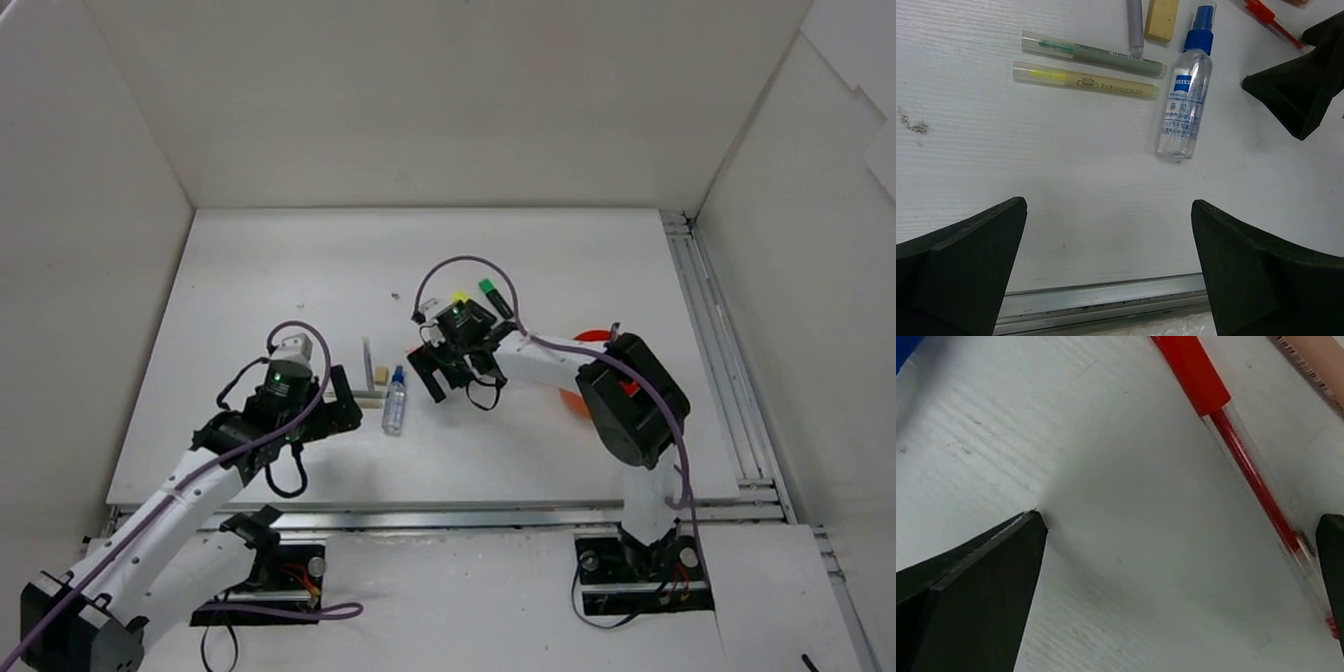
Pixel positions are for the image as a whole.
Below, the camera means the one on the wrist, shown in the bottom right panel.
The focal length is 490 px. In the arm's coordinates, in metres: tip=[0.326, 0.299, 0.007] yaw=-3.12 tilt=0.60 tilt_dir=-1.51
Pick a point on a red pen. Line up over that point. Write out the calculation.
Red pen: pixel (1182, 357)
Spot straight below the gripper: (1178, 521)
Error right in the picture ≈ 0.002 m
Error up in the picture ≈ 0.050 m
Picture right, in the arm's axes = (cos(yaw), sin(yaw)) = (cos(-3.12), sin(-3.12)) = (-1.000, -0.022)
Picture up, in the arm's axes = (-sin(yaw), cos(yaw)) = (0.022, -1.000)
Move = error right × picture right + error up × picture up = 0.002 × (-1.000, -0.022) + 0.050 × (0.022, -1.000) = (-0.001, -0.050) m
New position = tip + move = (0.326, 0.299) + (-0.001, -0.050) = (0.325, 0.249) m
Length of the move = √((-0.001)² + (-0.050)²) = 0.050 m
Lined up already (within 0.02 m)? 0.050 ≥ 0.02, so no
